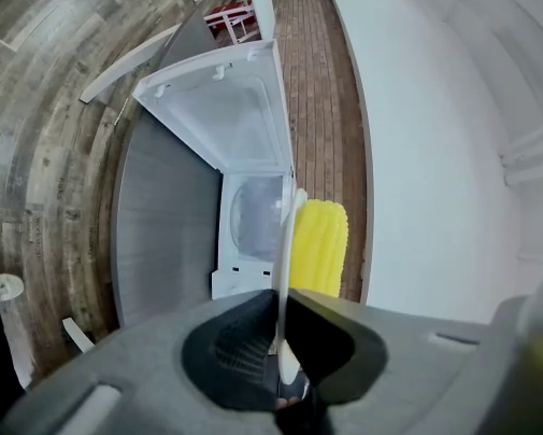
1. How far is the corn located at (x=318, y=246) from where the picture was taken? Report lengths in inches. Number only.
5.1
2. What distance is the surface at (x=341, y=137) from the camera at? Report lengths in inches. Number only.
36.4
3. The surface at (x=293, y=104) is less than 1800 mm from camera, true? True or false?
true
